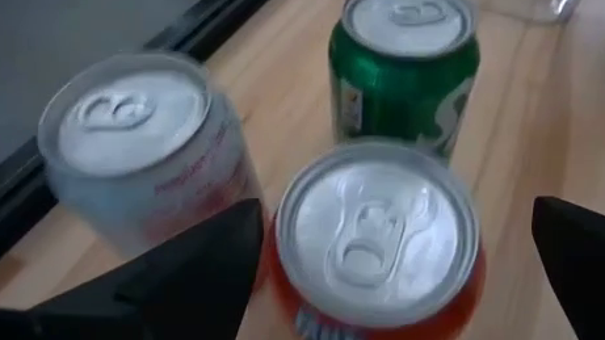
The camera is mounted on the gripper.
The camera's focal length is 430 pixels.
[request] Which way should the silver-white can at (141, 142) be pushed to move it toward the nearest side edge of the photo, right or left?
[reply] left
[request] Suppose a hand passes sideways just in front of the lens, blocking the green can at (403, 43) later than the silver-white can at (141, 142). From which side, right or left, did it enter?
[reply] left
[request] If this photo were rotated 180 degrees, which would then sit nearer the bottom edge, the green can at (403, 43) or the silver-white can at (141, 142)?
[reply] the green can
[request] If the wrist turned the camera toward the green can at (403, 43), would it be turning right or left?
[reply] right
